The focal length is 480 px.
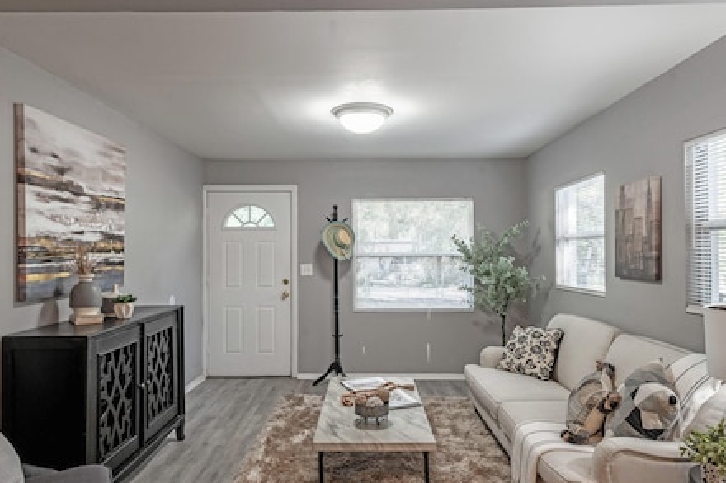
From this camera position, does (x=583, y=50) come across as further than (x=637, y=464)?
Yes

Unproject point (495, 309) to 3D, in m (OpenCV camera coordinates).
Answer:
(1.34, 0.70, 4.94)

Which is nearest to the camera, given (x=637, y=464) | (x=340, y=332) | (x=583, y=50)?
(x=637, y=464)

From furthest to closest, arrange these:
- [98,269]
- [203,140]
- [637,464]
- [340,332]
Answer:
[340,332]
[203,140]
[98,269]
[637,464]

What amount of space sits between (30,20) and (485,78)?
7.92 ft

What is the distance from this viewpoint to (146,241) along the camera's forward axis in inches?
156

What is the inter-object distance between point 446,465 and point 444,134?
2.75m

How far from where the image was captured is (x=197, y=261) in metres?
5.20

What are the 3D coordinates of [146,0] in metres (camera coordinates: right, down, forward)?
(-0.73, -0.80, 1.64)

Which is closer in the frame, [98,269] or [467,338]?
[98,269]

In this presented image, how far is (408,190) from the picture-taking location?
17.9 ft

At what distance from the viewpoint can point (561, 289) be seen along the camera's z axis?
15.1ft

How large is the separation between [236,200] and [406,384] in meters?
3.03

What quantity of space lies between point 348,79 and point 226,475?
2.57 m

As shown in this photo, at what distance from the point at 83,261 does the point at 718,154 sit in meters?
3.63

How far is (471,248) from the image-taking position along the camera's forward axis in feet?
17.2

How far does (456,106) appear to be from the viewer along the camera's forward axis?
359 centimetres

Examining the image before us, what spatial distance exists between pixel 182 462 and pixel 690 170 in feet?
11.8

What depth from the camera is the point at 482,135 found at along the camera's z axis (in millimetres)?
4469

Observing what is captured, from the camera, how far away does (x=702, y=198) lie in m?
2.79

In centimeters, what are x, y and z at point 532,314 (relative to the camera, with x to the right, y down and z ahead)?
(183, 80, 529)

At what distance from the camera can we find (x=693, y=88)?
2.80 m

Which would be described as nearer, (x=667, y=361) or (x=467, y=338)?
(x=667, y=361)
